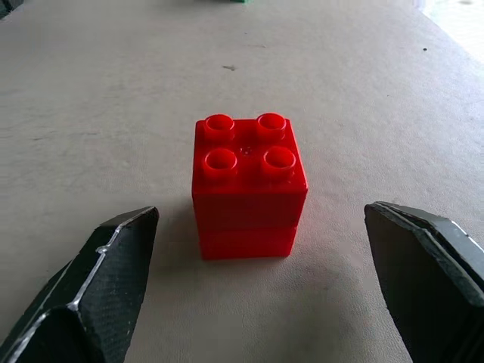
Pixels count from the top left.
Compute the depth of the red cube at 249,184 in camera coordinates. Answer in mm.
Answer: 84 millimetres
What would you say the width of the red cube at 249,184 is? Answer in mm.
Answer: 32 millimetres
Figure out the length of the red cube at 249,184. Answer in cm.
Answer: 4.8 centimetres
